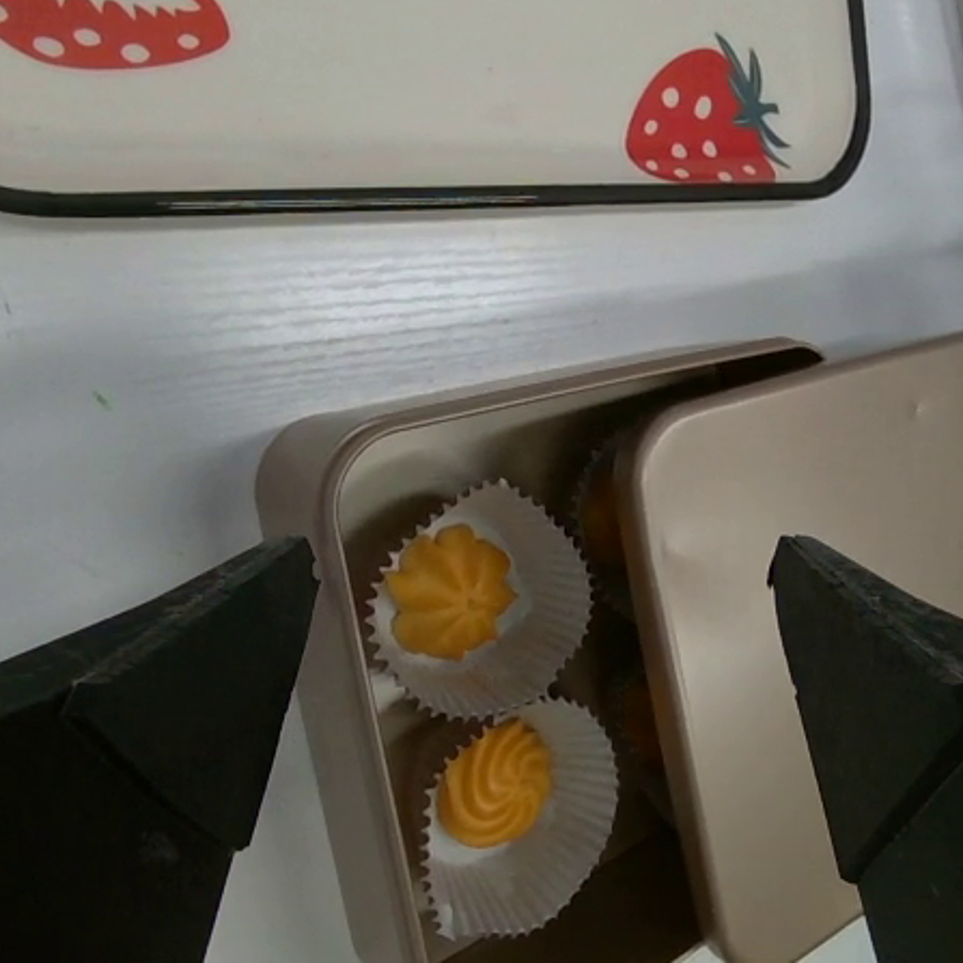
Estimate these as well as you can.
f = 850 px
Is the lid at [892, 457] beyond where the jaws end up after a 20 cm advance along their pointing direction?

no

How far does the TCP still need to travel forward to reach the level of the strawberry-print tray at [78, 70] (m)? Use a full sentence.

Along the gripper's pointing direction, the strawberry-print tray at [78, 70] lies ahead of the fingertips by 0.121 m.

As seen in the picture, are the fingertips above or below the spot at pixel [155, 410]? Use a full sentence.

The fingertips appear below the spot at pixel [155, 410] in the picture.

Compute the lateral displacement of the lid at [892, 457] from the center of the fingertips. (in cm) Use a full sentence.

The sideways correction needed to align the end effector with the lid at [892, 457] is 11.5 cm right.

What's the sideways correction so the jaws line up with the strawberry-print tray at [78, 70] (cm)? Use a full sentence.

Measured sideways from the fingers, the position of the strawberry-print tray at [78, 70] is 11.5 cm left.

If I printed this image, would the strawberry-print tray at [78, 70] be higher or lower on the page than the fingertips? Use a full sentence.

The strawberry-print tray at [78, 70] is higher in the image.

